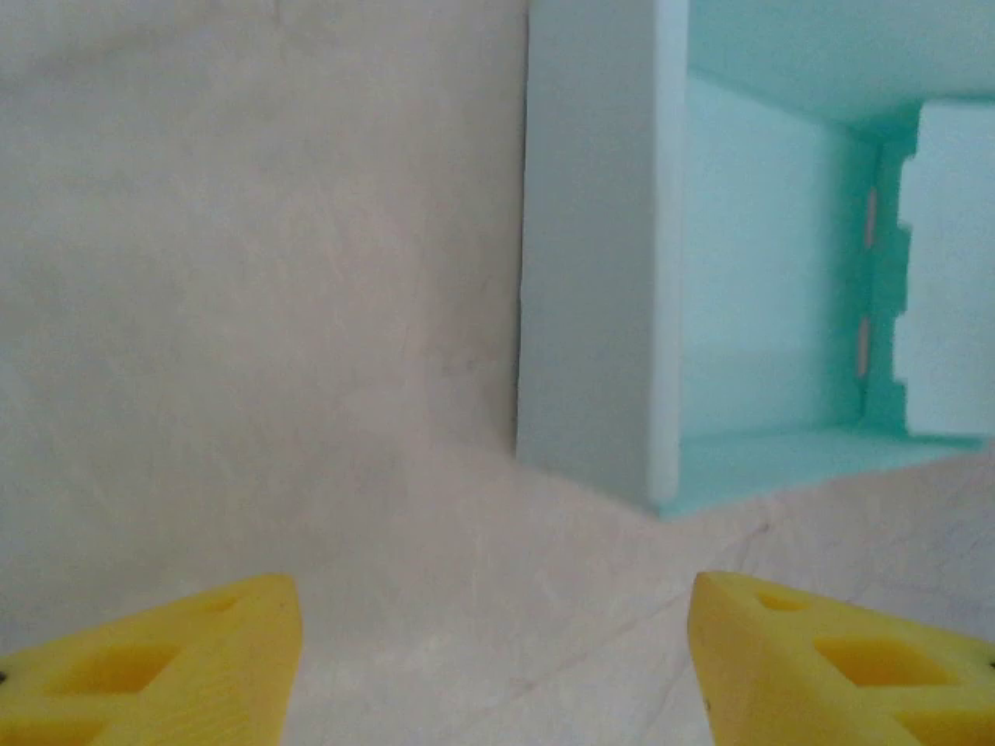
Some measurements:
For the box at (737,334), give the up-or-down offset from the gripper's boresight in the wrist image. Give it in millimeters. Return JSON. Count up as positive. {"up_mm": 4}
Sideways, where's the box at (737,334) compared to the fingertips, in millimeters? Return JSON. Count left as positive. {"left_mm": -73}
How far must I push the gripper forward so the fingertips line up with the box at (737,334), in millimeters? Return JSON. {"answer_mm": 98}
